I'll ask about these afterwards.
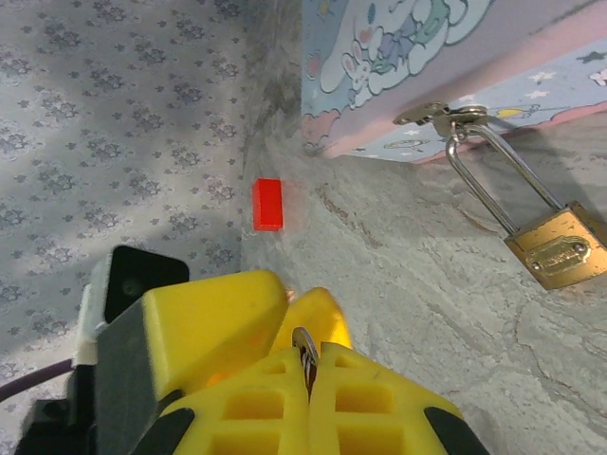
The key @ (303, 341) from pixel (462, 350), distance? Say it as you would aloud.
one hundred forty millimetres
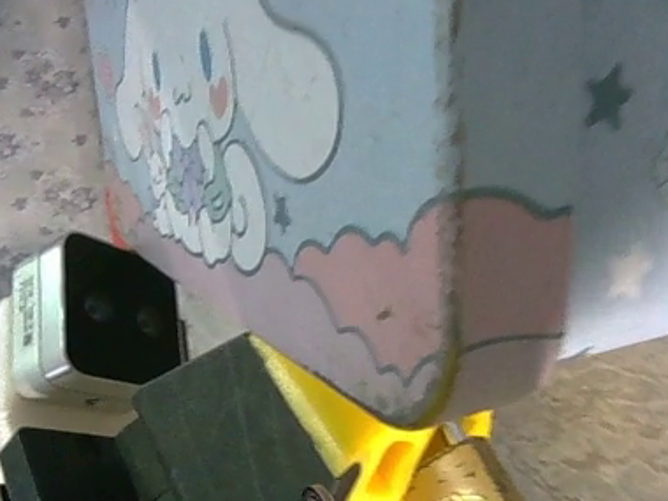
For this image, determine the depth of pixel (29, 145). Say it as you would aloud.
six hundred seventy-four millimetres
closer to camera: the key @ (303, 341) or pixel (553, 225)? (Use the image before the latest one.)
the key @ (303, 341)
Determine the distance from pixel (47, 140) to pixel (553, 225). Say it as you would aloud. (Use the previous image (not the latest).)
six hundred eighty-two millimetres
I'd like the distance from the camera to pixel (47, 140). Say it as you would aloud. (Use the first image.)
five hundred seventy-nine millimetres
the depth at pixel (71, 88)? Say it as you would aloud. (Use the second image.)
six hundred ninety-two millimetres
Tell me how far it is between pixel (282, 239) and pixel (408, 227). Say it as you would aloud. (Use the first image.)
two hundred forty millimetres
